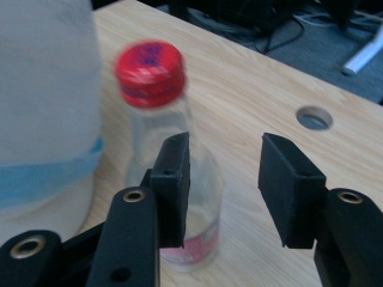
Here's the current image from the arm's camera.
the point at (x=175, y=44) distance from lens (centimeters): 50.4
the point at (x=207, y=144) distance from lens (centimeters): 34.2
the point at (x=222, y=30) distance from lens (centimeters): 162.1
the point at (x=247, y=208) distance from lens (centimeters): 28.1
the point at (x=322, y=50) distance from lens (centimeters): 150.1
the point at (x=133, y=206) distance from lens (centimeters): 6.7
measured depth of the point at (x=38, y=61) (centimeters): 16.3
